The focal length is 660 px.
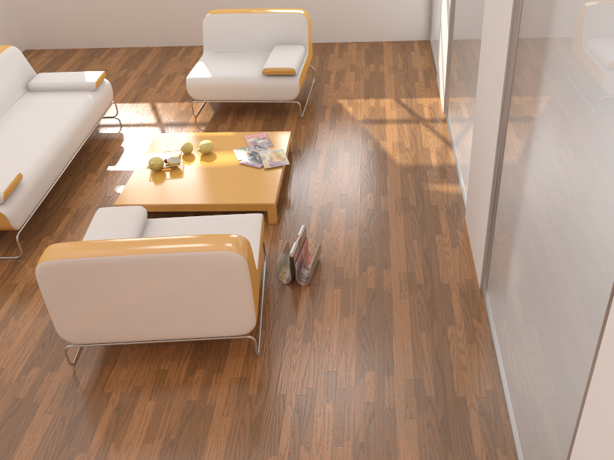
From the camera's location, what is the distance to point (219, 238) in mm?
2861

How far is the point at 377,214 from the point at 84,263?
1936 mm

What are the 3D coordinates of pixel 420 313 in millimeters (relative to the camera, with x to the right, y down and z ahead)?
(580, 425, 3363)

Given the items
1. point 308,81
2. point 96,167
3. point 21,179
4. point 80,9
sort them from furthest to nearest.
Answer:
point 80,9 → point 308,81 → point 96,167 → point 21,179

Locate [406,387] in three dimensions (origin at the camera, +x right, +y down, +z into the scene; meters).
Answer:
(0.45, 0.71, 2.95)

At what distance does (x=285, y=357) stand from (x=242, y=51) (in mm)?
3361

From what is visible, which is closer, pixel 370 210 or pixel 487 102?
pixel 487 102

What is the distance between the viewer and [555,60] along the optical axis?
6.91 feet

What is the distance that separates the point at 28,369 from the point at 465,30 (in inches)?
126

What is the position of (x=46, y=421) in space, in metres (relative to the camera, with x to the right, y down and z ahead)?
(-1.14, 0.84, 2.93)

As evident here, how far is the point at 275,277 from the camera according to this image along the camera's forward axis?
3683 millimetres

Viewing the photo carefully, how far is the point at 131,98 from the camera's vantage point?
5.97 metres

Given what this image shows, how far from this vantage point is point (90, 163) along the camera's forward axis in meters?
4.97

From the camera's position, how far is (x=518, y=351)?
8.61 ft

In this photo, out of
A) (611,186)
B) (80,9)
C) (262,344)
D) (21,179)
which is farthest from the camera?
(80,9)

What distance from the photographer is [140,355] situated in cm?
324

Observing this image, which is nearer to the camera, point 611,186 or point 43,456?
point 611,186

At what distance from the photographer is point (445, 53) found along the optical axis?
517cm

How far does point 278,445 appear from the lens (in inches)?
108

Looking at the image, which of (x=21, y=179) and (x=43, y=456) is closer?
(x=43, y=456)

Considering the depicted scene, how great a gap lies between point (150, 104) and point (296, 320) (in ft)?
10.4

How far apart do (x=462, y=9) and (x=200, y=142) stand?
2008mm

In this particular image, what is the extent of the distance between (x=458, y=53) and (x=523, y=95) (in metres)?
2.11
